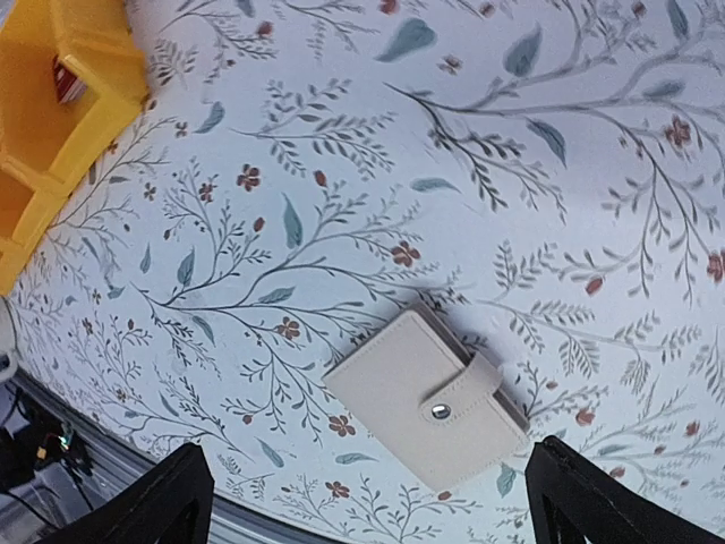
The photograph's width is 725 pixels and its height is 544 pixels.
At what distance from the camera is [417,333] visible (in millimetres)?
190

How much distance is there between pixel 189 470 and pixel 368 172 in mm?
161

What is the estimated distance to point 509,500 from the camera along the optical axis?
0.707ft

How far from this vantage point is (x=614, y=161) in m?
0.158

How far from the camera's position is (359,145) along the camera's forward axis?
7.74 inches

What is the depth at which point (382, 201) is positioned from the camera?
20.0 centimetres

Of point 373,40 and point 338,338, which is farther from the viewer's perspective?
point 338,338

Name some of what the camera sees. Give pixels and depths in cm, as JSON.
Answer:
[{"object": "closed holder", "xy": [429, 397], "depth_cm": 19.3}]

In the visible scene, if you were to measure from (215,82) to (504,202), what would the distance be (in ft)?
0.620

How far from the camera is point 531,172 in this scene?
17.3cm

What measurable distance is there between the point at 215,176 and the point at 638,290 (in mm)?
256

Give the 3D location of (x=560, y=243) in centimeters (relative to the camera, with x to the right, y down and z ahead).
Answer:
(9.8, -1.3, 17.6)

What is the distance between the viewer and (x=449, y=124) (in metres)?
0.180

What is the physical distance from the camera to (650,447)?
0.584 ft

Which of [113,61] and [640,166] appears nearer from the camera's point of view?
[640,166]

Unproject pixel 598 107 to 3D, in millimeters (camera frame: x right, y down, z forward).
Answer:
(116, -80, 155)

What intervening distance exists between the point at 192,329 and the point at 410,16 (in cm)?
25.0

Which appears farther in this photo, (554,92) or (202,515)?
(554,92)
